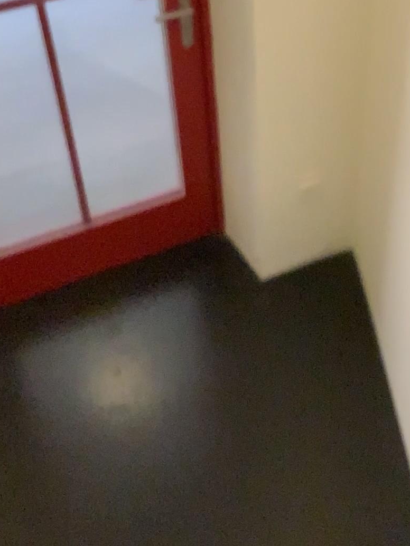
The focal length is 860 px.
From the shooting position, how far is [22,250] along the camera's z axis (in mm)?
3075

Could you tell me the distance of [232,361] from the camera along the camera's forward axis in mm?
2939

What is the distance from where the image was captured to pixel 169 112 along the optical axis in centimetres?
357

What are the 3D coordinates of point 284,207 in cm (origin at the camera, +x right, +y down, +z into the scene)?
(28, -23, 297)

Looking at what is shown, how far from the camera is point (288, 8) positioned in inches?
96.9

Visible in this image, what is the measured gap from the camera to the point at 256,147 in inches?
108

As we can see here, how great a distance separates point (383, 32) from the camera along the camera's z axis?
2321 millimetres

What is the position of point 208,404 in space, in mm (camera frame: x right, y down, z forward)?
(14, 428, 2814)

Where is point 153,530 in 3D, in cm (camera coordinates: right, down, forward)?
(-15, 74, 250)

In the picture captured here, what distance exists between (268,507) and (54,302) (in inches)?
44.7

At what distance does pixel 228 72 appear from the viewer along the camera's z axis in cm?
274

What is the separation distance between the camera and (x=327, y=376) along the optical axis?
2.86 metres

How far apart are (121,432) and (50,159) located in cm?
156

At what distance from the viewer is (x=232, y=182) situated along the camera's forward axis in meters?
2.97

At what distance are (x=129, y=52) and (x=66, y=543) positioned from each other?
1847 mm
